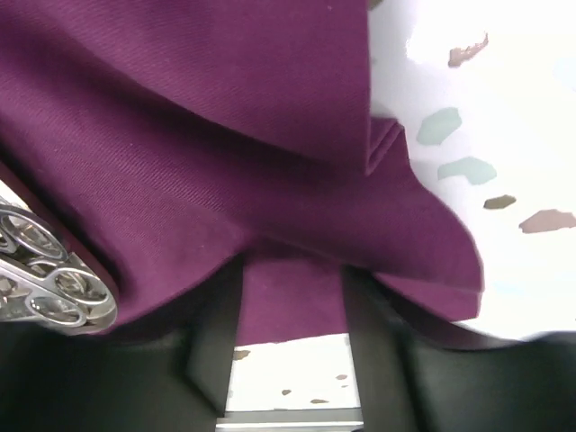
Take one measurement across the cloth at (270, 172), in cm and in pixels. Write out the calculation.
True size ~ 13.4 cm
Edges: (18, 172), (411, 172)
Size in pixels = 411 - 18 = 393 px
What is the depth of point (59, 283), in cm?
15.8
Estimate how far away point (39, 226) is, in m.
0.13
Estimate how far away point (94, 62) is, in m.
0.10
